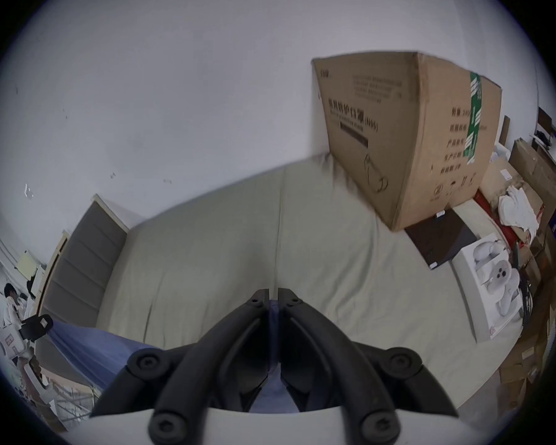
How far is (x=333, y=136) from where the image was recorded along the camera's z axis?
75.2 centimetres

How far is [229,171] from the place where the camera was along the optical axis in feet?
2.948

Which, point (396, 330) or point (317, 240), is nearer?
point (396, 330)

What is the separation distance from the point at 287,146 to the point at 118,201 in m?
1.166

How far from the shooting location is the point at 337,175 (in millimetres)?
739

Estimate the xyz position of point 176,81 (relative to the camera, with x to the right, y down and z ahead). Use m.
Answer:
(-0.440, -0.618, 0.519)

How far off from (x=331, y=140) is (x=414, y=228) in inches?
22.90

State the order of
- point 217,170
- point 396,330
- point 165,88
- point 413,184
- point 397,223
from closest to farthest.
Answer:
point 396,330 → point 413,184 → point 397,223 → point 165,88 → point 217,170

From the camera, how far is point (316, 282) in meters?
0.458

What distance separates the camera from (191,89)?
56.3 cm

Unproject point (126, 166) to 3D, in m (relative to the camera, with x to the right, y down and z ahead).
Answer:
(-0.876, -0.321, 0.731)

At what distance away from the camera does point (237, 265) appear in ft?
1.850

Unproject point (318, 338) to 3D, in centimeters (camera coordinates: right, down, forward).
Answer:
(1.7, 4.7, 6.1)

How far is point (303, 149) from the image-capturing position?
87.7cm

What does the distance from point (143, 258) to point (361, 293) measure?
0.980 m

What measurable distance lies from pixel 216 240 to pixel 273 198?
0.970 feet

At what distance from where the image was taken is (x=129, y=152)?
0.680m

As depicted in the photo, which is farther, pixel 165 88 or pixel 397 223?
pixel 165 88

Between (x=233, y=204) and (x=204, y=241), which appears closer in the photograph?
(x=204, y=241)

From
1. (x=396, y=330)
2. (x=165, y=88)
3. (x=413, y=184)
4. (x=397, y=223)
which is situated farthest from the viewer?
(x=165, y=88)

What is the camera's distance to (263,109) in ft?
2.306

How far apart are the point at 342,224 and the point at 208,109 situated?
74.8 centimetres

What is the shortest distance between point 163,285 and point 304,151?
928mm
